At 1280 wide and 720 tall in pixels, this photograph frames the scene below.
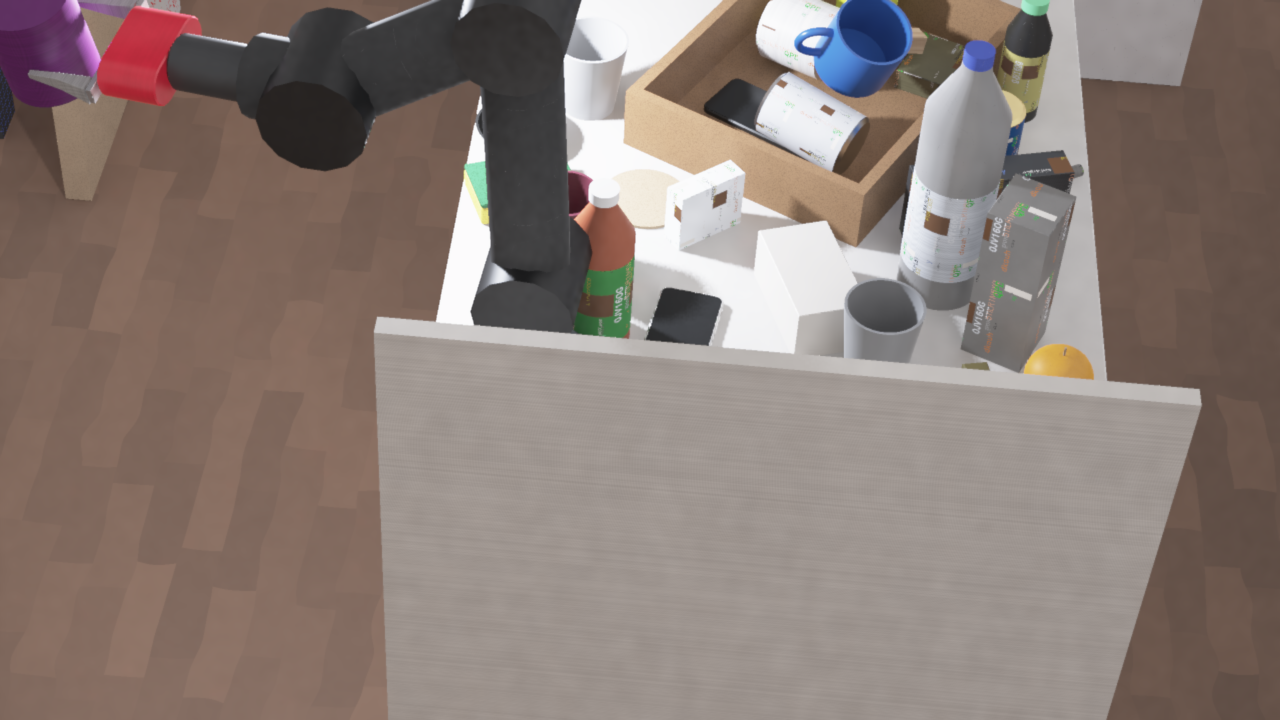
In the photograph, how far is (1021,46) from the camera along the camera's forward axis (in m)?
2.729

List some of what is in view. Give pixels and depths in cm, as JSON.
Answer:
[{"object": "bottle", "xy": [607, 264], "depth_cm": 241.2}, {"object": "can", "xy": [811, 123], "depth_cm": 266.8}]

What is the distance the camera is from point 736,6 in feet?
9.271

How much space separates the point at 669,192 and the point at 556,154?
378 millimetres

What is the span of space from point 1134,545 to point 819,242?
508 mm

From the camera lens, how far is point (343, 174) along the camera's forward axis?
4023 millimetres

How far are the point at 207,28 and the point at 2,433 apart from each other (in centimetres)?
100.5

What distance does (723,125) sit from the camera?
2656 mm

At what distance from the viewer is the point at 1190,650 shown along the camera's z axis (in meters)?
3.395

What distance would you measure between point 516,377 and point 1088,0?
2321 millimetres

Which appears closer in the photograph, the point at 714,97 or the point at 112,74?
the point at 112,74

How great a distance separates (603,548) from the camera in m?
2.283

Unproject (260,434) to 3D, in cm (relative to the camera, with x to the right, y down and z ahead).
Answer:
(-56.0, 11.0, 359.8)

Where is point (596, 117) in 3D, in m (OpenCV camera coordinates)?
(-0.049, -0.275, 2.766)

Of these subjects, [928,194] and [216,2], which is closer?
[928,194]

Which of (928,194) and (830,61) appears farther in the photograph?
(830,61)

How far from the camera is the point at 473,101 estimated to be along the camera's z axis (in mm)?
4176

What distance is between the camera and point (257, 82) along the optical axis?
2152 mm
